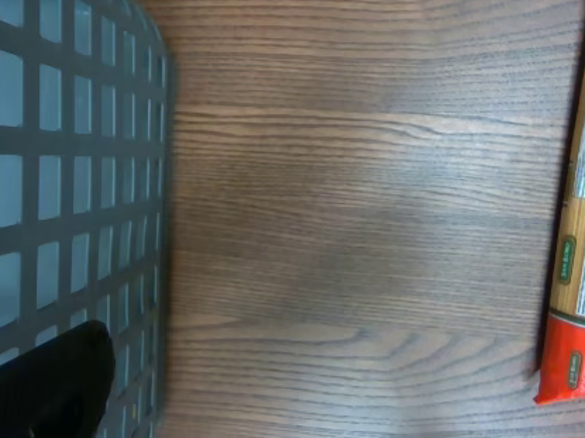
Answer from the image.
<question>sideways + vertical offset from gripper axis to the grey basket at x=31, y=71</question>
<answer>left 0.131 m, up 0.032 m</answer>
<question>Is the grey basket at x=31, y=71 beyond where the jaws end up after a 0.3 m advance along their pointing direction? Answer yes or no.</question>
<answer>no</answer>
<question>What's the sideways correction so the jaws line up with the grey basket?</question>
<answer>left 0.131 m</answer>
